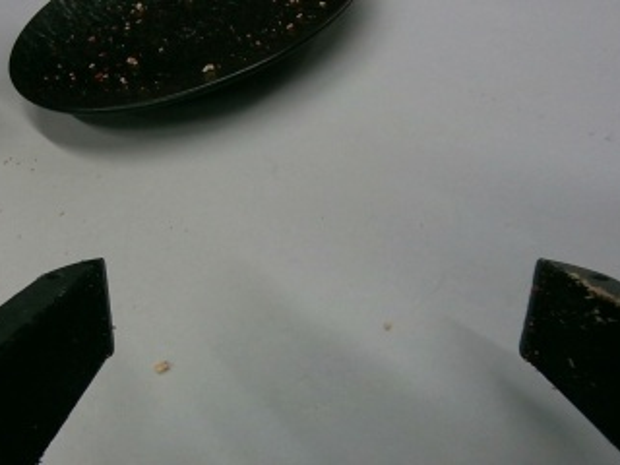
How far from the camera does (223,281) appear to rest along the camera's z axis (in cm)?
14.1

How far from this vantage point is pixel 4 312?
6.3 centimetres

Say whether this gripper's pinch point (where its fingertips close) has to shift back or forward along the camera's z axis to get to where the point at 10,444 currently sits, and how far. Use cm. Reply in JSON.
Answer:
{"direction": "back", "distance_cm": 5.7}

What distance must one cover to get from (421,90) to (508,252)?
0.09m

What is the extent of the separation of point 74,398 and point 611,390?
0.09m

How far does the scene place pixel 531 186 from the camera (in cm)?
14.5

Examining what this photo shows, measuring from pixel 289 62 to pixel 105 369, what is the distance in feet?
0.54

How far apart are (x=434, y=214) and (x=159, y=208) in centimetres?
10.5

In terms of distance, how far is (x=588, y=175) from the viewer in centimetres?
14.5

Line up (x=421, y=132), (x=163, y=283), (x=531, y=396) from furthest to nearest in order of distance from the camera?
1. (x=421, y=132)
2. (x=163, y=283)
3. (x=531, y=396)

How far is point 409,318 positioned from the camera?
124 millimetres

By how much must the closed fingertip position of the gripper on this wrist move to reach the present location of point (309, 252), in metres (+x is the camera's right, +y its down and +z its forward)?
(0.000, 0.000, 0.030)

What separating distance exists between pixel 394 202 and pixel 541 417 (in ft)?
0.25

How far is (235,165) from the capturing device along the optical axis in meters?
0.17

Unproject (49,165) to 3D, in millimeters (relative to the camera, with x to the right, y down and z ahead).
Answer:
(-127, -33, 195)

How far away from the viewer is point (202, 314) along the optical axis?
134 mm

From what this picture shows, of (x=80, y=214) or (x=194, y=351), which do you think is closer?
(x=194, y=351)

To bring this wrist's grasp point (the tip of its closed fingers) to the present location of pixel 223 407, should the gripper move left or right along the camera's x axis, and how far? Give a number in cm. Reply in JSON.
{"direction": "left", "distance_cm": 2.4}

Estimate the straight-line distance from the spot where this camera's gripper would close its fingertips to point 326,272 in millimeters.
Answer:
26

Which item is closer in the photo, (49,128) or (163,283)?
(163,283)

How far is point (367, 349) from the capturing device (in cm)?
12.1

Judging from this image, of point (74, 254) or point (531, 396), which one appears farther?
point (74, 254)

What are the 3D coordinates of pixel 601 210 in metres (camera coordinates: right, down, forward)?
(0.090, -0.007, 0.137)

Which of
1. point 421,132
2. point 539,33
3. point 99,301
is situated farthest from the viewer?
point 539,33

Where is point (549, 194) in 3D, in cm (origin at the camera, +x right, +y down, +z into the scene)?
(7.7, -1.2, 14.3)

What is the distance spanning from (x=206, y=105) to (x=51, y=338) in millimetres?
160

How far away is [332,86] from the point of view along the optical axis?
196mm
